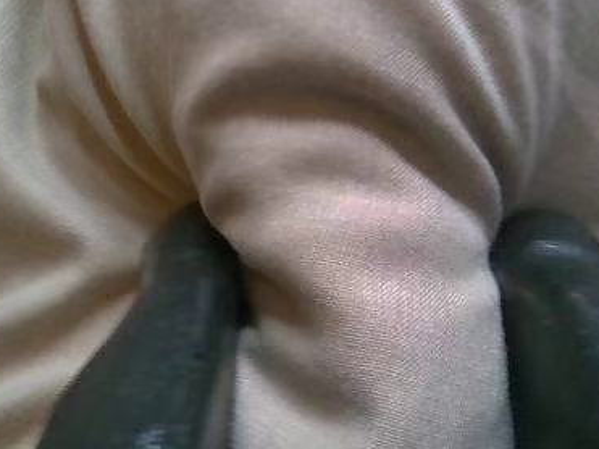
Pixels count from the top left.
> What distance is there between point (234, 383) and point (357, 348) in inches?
0.6 in
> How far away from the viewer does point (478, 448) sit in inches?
2.7 in
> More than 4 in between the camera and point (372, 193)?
No
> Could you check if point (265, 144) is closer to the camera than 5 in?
Yes
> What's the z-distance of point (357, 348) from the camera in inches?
2.7 in
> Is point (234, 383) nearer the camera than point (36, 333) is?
Yes
